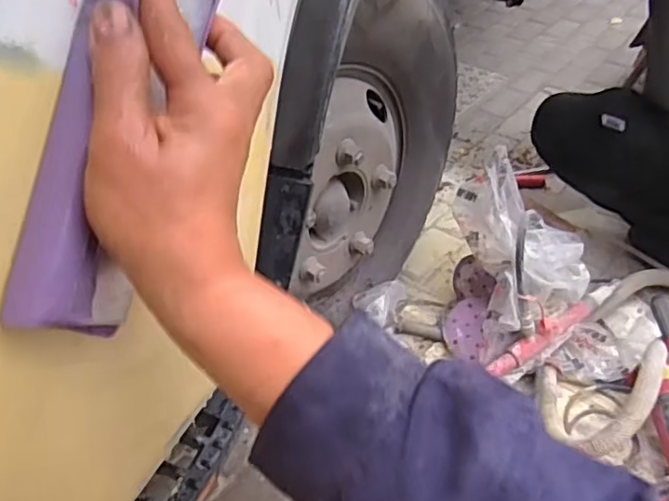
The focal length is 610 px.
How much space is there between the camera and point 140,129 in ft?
0.90

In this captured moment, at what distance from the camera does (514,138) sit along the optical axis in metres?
1.81

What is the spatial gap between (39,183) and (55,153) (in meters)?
0.02

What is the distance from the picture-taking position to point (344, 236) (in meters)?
1.01

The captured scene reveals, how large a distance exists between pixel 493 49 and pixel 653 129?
1282 mm

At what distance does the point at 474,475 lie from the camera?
27.2 centimetres

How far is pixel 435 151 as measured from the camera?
3.791 ft

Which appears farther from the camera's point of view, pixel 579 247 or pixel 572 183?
pixel 572 183

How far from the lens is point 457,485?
27.2 centimetres

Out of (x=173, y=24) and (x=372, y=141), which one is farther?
(x=372, y=141)

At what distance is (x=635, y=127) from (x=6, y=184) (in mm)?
1210

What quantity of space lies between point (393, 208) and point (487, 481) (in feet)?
2.93

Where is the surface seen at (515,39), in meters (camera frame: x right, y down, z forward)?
(0.710, -0.830, 2.384)

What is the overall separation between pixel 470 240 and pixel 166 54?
3.180ft

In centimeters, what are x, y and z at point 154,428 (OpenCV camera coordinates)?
(-14.4, 14.3, 48.9)

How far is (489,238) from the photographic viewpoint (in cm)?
114.5

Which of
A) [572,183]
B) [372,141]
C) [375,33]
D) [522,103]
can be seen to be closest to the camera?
[375,33]

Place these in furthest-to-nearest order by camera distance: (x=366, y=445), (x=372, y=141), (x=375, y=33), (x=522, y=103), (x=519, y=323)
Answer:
(x=522, y=103)
(x=519, y=323)
(x=372, y=141)
(x=375, y=33)
(x=366, y=445)

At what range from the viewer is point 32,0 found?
0.875ft

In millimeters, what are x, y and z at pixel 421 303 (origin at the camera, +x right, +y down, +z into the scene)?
(189, 115, 1319)

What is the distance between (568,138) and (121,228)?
1.24m

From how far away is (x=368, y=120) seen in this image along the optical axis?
36.69 inches

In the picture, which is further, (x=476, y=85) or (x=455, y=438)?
(x=476, y=85)
